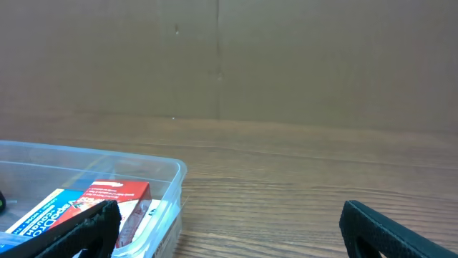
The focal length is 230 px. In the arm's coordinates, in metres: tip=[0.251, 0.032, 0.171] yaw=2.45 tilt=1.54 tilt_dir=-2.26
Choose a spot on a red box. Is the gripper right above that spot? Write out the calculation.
Red box: pixel (129, 192)
Where the gripper would land: below the image
Error right in the image ≈ -0.115 m
Error up in the image ≈ 0.140 m
Image right, in the arm's axes = (cos(yaw), sin(yaw)) = (cos(2.45), sin(2.45)) = (-0.770, 0.638)
Image up, in the arm's axes = (-sin(yaw), cos(yaw)) = (-0.638, -0.770)
Move = error right · image right + error up · image up = -0.115 · (-0.770, 0.638) + 0.140 · (-0.638, -0.770) = (-0.001, -0.181) m
New position = tip + move = (0.251, 0.032) + (-0.001, -0.181) = (0.250, -0.149) m
Length of the move = √((-0.001)² + (-0.181)²) = 0.181 m
Lined up (within 0.02 m)? 0.181 ≥ 0.02, so no
